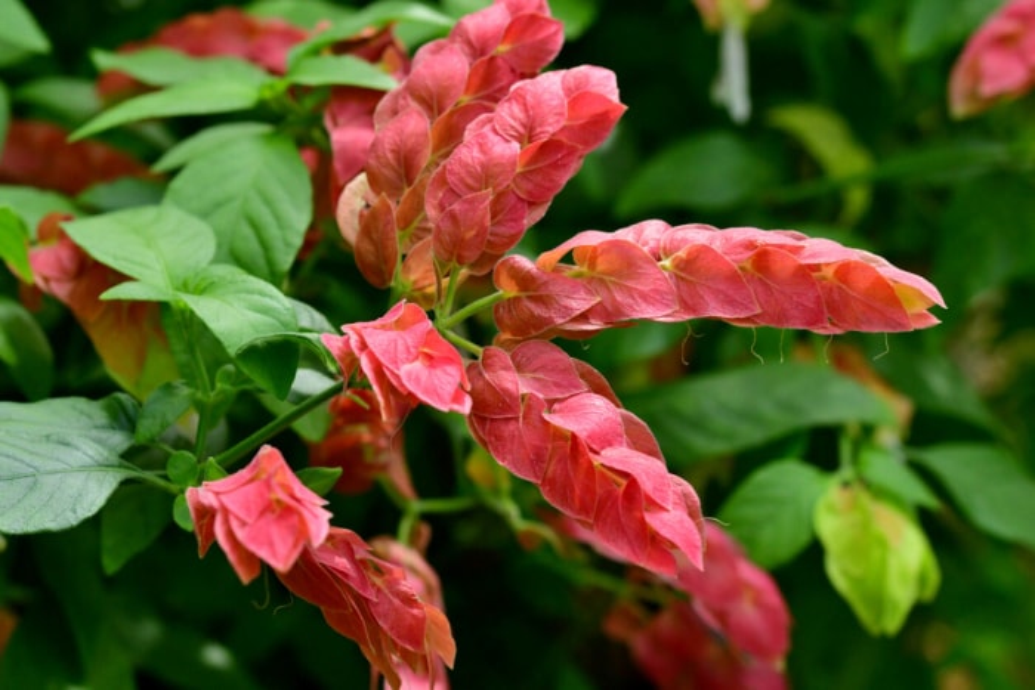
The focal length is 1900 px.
narrower than 8 mm, the broad green leaf at (751, 407)? Answer yes or no. Answer: No.
How wide is the pink flower bract at (404, 361) where the fingers would close on it (mm)? A rough figure will do. Answer: 18 mm.
Measure the broad green leaf at (751, 407) to the green stem at (195, 378), straight line. I need it in mm. A rough figure will do. Answer: 182 mm.
